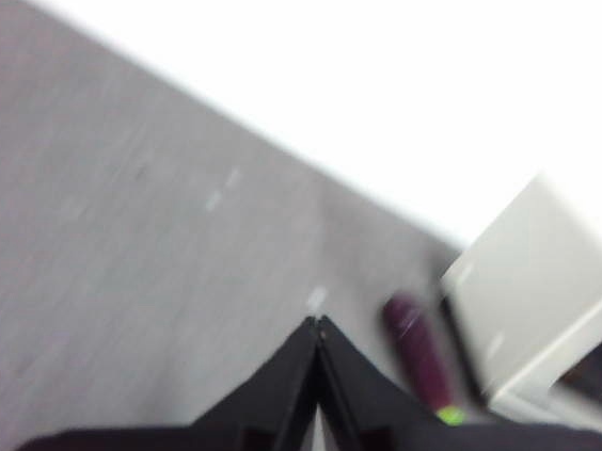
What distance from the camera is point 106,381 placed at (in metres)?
0.291

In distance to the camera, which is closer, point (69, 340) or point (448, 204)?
point (69, 340)

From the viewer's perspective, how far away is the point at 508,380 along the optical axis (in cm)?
46.3

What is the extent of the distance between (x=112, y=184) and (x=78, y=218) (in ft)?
0.216

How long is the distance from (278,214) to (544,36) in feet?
1.555

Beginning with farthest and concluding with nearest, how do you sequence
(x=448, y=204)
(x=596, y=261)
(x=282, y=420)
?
(x=448, y=204), (x=596, y=261), (x=282, y=420)

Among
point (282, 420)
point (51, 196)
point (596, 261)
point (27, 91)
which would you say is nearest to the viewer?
point (282, 420)

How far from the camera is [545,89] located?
0.737m

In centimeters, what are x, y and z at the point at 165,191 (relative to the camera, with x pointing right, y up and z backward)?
(-13.4, 3.4, -48.6)

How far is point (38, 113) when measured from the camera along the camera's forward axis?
18.64 inches

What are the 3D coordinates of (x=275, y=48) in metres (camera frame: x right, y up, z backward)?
(-0.035, 0.252, -0.696)

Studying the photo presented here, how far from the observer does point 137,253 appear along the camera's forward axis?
392mm

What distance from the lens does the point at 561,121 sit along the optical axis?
764mm

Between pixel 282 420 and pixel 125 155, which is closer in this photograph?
pixel 282 420

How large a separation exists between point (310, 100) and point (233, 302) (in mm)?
422

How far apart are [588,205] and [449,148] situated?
0.319 metres

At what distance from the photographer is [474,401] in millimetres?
493

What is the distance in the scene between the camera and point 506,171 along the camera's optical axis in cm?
81.0

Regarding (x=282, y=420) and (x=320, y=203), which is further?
(x=320, y=203)

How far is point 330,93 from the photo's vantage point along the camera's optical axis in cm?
73.3

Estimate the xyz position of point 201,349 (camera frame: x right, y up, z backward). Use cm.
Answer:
(-7.2, -8.9, -35.0)

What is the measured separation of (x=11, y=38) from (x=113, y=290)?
0.382 metres

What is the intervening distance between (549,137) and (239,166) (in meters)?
0.509
